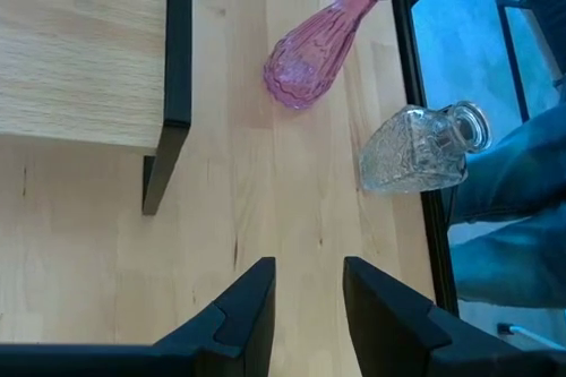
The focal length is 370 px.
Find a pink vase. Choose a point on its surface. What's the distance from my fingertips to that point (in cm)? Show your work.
Where the fingertips would meet: pixel (307, 271), depth ≈ 11.0 cm
Pink vase: pixel (307, 62), depth ≈ 34.2 cm
Forward = object depth − fingertip depth = 34.2 − 11.0 = 23.2 cm
Right of the fingertips ≈ 2.1 cm
Down from the fingertips ≈ -15.4 cm
Distance = √(forward² + right² + down²) = √(23.2² + 2.1² + (-15.4)²) = 27.9 cm
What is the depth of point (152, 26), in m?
0.178
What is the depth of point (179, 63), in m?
0.147
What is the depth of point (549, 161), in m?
0.661
